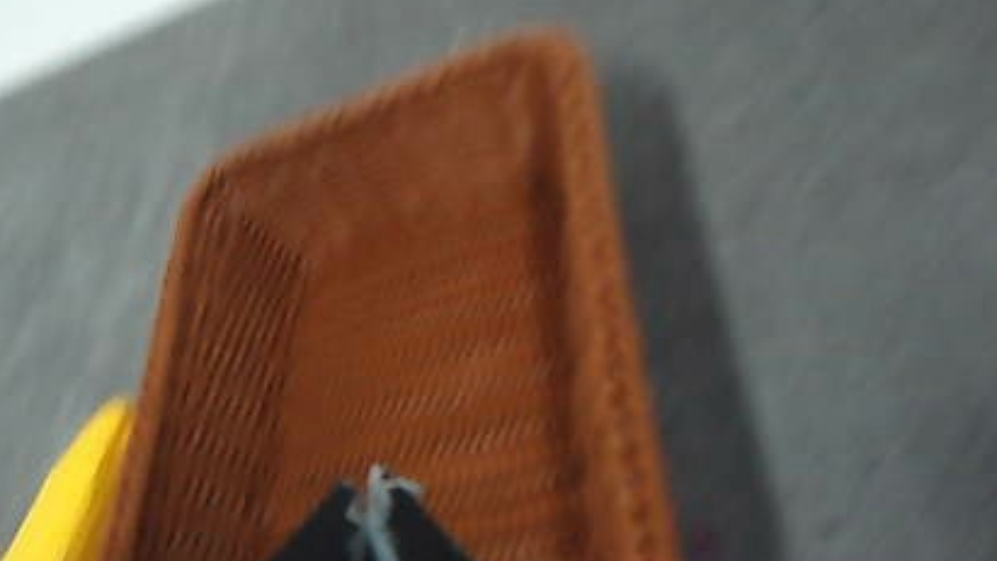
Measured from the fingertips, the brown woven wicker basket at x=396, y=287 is 13.2 in away.
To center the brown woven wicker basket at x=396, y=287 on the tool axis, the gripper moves 0.3 in right and 3.7 in down.
